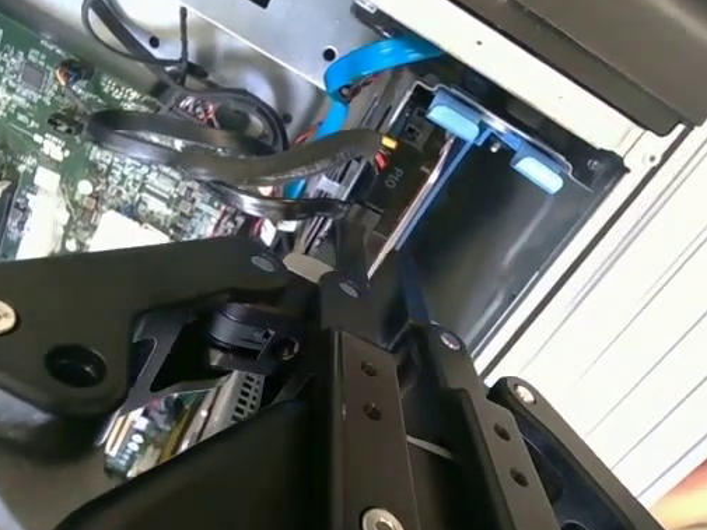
the point at (305, 65) camera range	220 millimeters.
the black connector near (381, 164) z distance from camera	181 millimeters.
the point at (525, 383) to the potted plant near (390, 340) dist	Not found.
the point at (597, 151) depth from viewpoint	168 millimeters.
